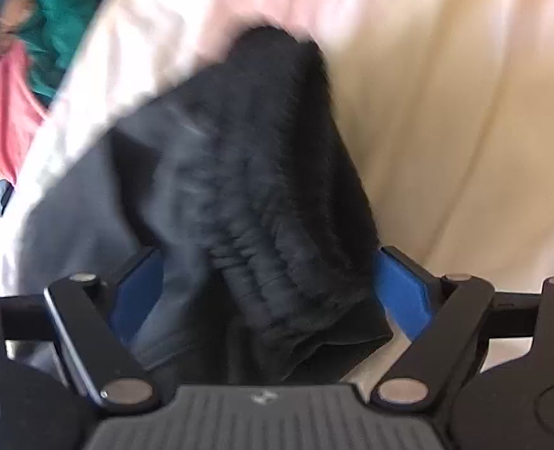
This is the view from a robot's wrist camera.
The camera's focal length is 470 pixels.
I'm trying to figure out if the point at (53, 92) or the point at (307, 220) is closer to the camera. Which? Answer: Going with the point at (307, 220).
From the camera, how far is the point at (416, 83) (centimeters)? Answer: The camera is 24.4 cm from the point at (416, 83).
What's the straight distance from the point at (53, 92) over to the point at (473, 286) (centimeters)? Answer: Best guess: 112.4 cm.
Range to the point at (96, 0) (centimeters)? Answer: Depth: 93.4 cm.
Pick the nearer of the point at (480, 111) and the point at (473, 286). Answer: That would be the point at (473, 286).
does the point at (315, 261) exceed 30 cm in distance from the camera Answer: No.
